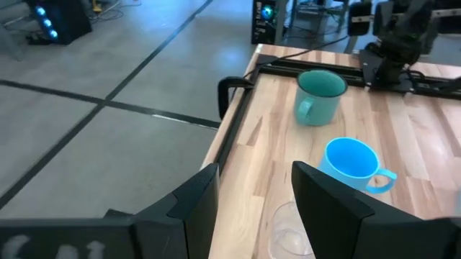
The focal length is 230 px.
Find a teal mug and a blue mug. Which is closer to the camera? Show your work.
Teal mug: at (322, 85), depth ≈ 54.5 cm
Blue mug: at (349, 162), depth ≈ 42.6 cm
Comparison: 42.6 < 54.5
Closer to the camera: blue mug
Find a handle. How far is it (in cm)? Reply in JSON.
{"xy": [383, 172], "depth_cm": 37.8}
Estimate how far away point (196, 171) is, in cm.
149.1
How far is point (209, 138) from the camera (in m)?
1.688
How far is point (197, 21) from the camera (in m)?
3.130
